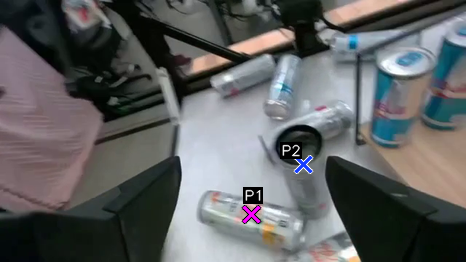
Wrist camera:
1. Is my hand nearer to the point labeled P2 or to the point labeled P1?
The point labeled P2 is closer.
